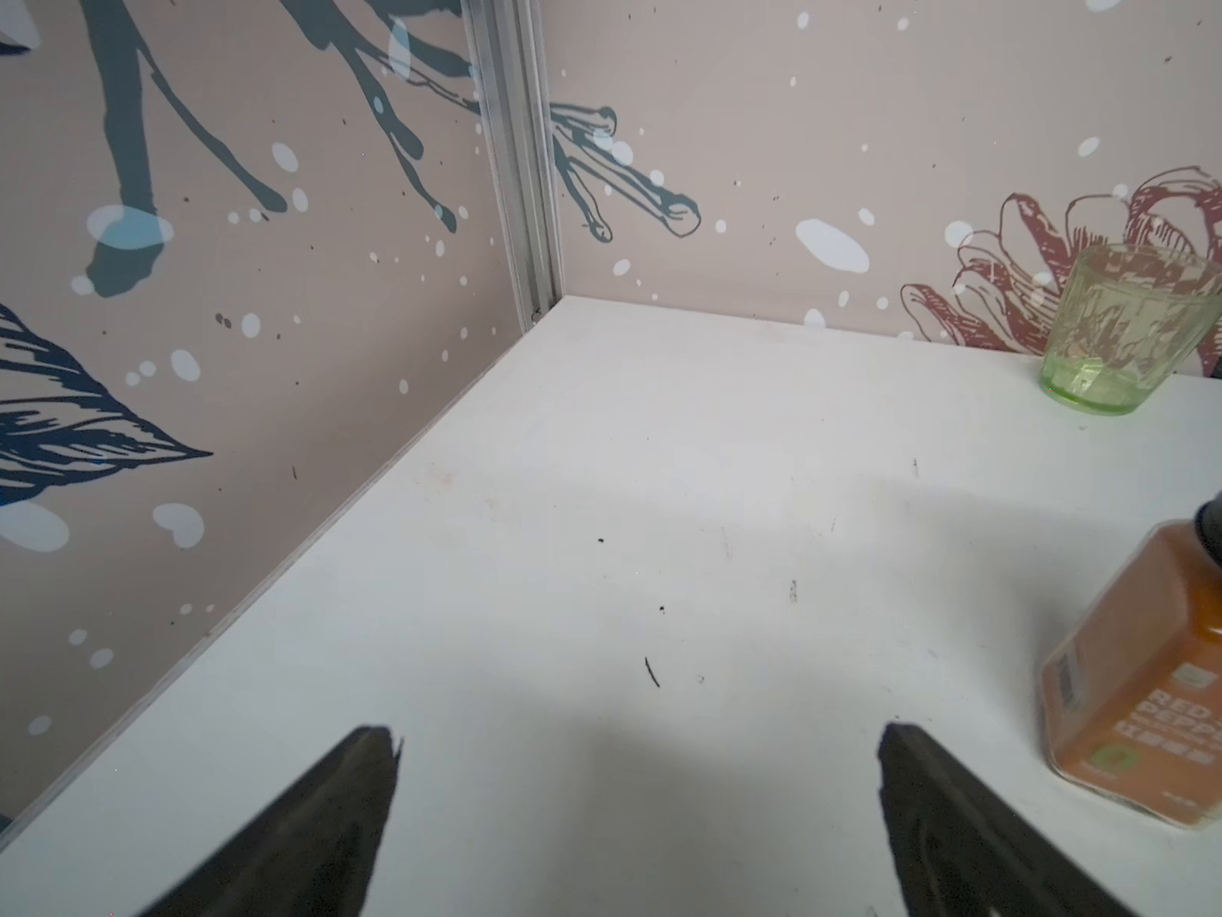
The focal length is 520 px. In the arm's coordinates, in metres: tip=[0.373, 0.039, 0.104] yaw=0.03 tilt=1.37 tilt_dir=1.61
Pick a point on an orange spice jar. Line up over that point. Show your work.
Orange spice jar: at (1218, 664)
Spot straight below the gripper: (646, 904)
Gap right in the picture ≈ 0.144 m
Gap up in the picture ≈ 0.027 m
Picture right, in the arm's axes = (cos(yaw), sin(yaw)) = (cos(0.03), sin(0.03)) = (1.000, 0.030)
Picture up, in the arm's axes = (-sin(yaw), cos(yaw)) = (-0.030, 1.000)
Move = gap right × picture right + gap up × picture up = 0.144 × (1.000, 0.030) + 0.027 × (-0.030, 1.000) = (0.143, 0.031) m
New position = tip + move = (0.373, 0.039) + (0.143, 0.031) = (0.516, 0.070) m
Distance to move = √(0.143² + 0.031²) = 0.146 m
Lined up before the move (within 0.02 m)? 0.146 ≥ 0.02, so no
